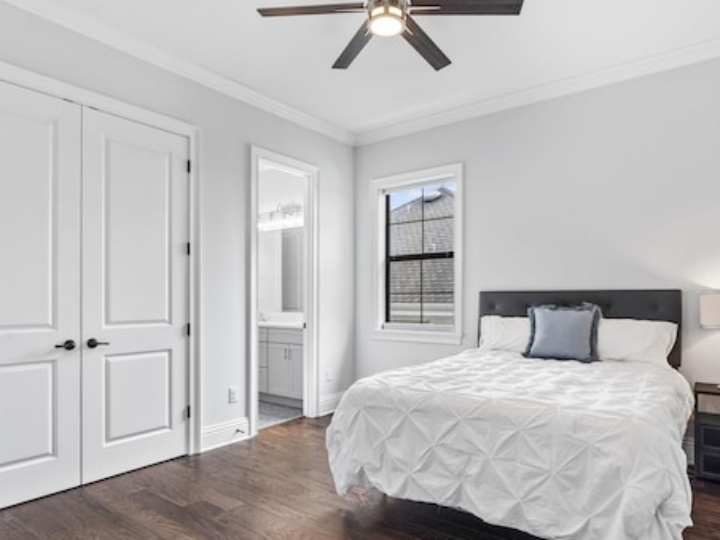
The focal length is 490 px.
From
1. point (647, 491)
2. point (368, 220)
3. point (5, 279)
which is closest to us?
point (647, 491)

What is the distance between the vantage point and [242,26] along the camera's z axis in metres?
3.17

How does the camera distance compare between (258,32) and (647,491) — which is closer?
(647,491)

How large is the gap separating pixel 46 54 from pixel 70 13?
0.97 feet

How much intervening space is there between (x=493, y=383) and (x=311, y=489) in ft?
4.17

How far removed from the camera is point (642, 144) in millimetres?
3637

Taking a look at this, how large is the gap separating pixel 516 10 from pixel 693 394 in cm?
256

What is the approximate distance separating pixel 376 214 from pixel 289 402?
2227mm

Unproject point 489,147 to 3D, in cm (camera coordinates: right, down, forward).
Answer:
(114, -107, 438)

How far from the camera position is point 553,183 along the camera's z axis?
13.2 ft

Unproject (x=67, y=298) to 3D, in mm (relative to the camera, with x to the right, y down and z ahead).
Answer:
(-1752, 177, 2921)

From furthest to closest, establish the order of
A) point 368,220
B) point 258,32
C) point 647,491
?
point 368,220 > point 258,32 > point 647,491

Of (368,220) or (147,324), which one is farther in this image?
(368,220)

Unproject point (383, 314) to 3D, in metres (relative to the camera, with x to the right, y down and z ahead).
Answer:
(0.24, 0.47, 5.05)

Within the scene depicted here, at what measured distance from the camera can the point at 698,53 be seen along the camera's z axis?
342 centimetres

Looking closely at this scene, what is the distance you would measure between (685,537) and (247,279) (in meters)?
3.27

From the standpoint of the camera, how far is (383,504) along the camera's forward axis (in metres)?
2.64

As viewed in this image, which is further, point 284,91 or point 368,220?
point 368,220

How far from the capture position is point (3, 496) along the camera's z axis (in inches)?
102

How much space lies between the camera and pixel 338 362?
4954 millimetres

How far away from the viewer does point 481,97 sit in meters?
4.29

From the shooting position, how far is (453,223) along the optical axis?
4.70 metres

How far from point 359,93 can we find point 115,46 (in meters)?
1.84
